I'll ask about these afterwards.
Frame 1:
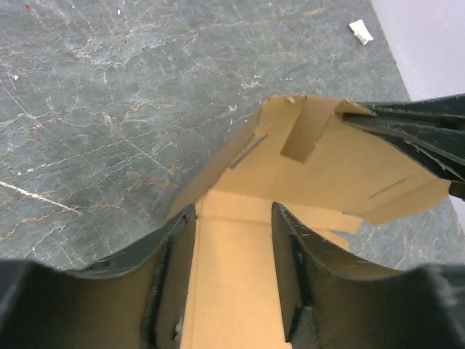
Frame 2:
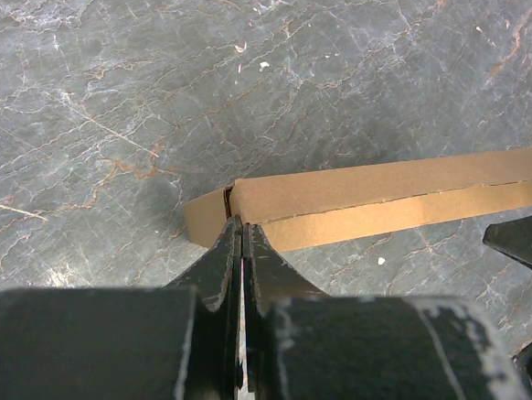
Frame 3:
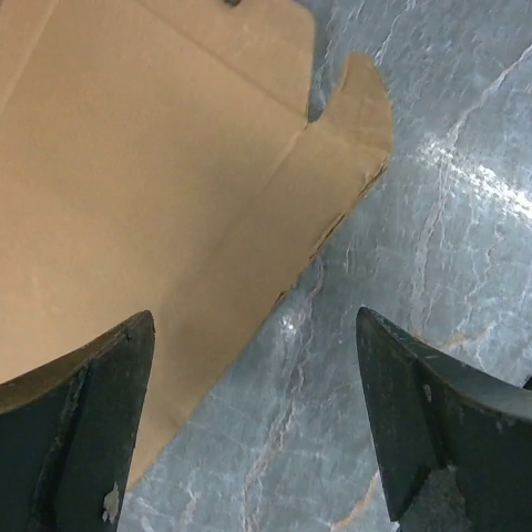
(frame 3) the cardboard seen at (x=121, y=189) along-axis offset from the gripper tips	6.8 centimeters
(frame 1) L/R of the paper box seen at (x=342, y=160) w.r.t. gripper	Right
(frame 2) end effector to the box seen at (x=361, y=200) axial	1.2 centimeters
